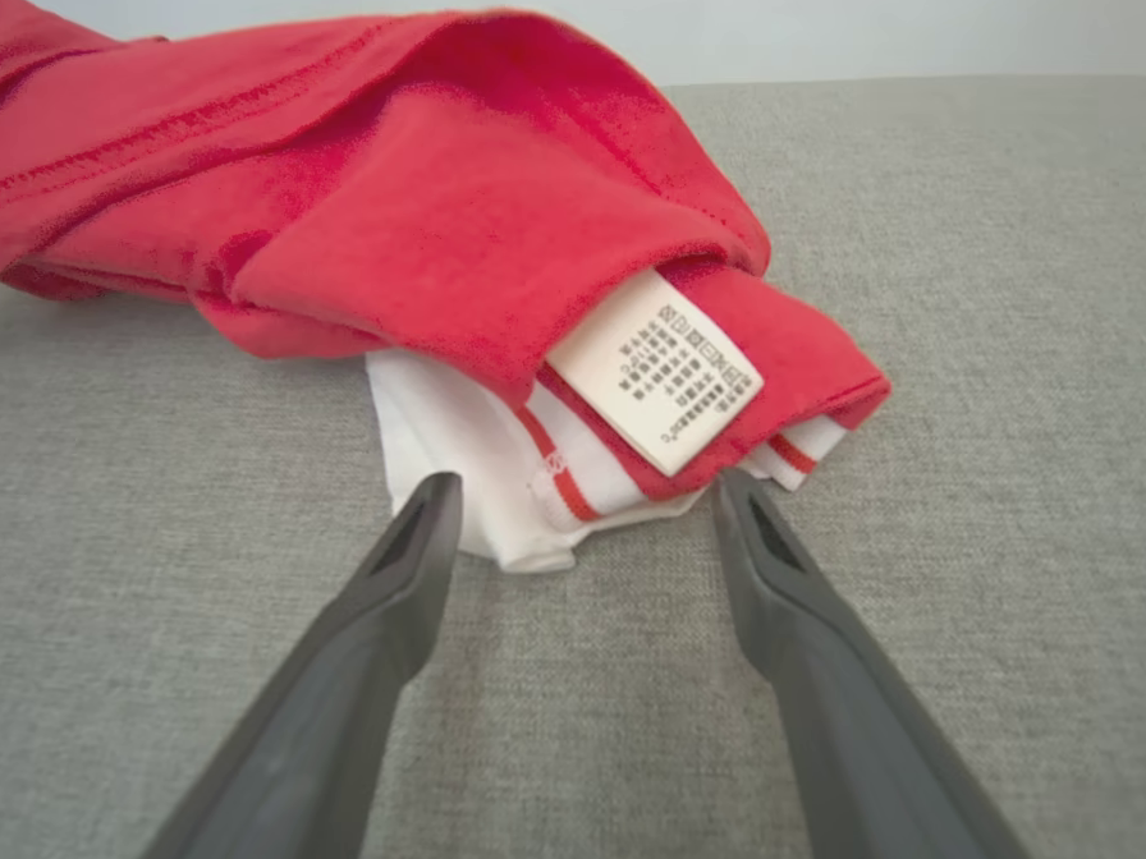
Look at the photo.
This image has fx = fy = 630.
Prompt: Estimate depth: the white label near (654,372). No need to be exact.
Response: 11 cm

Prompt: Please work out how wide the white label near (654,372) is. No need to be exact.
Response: 3 cm

